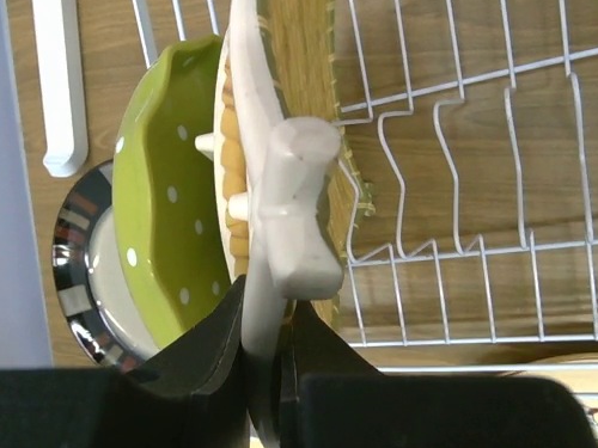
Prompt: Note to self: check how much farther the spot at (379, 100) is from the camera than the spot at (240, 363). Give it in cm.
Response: Around 23.2 cm, I think.

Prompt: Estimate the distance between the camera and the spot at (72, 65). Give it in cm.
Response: Looks like 40.1 cm.

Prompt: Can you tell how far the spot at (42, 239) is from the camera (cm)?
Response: Roughly 46.9 cm from the viewpoint.

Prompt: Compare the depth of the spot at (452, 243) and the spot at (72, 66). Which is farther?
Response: My answer is the spot at (72, 66).

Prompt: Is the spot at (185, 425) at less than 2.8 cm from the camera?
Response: No.

